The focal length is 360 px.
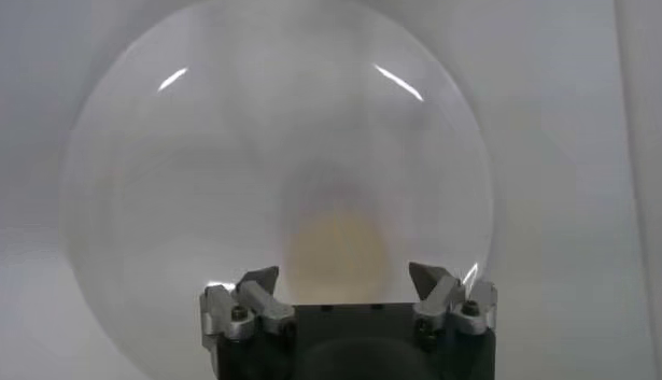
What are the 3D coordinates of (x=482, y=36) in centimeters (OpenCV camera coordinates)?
(13.8, -14.0, 32.2)

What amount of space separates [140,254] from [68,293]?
0.202 ft

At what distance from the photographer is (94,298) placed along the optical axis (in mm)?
253

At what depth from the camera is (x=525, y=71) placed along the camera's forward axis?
1.067ft

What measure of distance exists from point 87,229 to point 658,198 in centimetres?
48.6

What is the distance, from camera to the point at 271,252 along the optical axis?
281 mm

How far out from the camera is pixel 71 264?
0.838 feet

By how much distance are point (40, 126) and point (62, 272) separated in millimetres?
111

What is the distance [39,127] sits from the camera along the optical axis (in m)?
0.271

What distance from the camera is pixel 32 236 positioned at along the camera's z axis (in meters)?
0.265

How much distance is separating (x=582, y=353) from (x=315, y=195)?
28.2 centimetres

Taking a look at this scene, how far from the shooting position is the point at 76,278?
25.4 cm

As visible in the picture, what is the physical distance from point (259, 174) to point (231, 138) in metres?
0.036

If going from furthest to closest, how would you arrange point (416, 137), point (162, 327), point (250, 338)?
point (416, 137) > point (162, 327) > point (250, 338)

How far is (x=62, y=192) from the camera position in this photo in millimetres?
250

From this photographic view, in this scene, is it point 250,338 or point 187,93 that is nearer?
point 250,338

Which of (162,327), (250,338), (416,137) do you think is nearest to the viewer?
(250,338)

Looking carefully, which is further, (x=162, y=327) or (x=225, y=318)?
(x=162, y=327)

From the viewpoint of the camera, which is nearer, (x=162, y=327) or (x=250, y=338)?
(x=250, y=338)

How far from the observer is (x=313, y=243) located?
11.21 inches

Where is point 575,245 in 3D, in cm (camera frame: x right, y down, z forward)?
(22.3, 5.1, 31.9)

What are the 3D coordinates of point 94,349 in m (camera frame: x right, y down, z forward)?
(-0.175, 0.118, 0.264)

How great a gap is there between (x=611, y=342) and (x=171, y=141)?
16.60 inches
